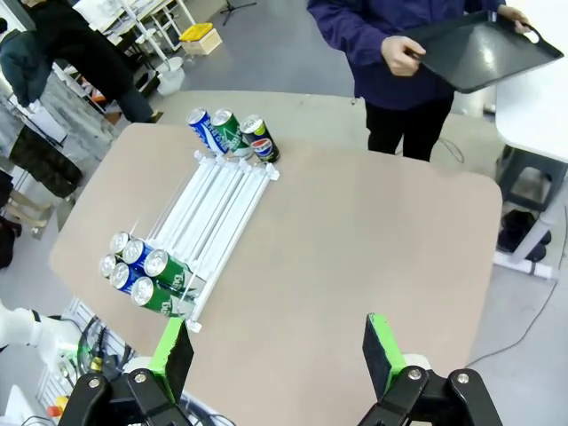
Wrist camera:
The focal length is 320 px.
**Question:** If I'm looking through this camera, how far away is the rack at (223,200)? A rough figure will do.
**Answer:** 73 centimeters.

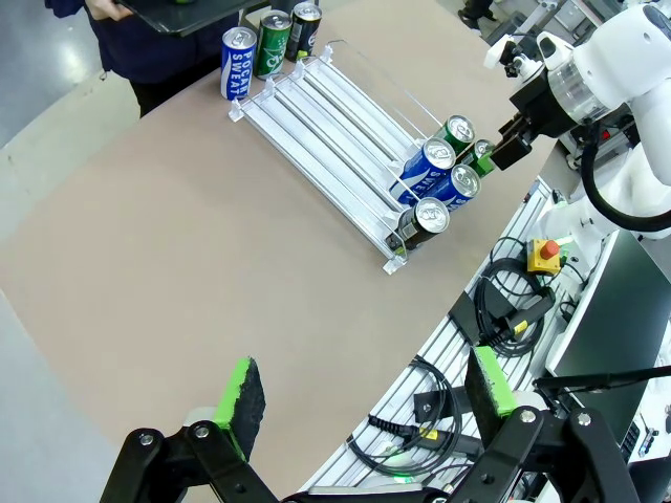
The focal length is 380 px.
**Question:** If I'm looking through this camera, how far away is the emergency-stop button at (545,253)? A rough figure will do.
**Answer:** 79 centimeters.

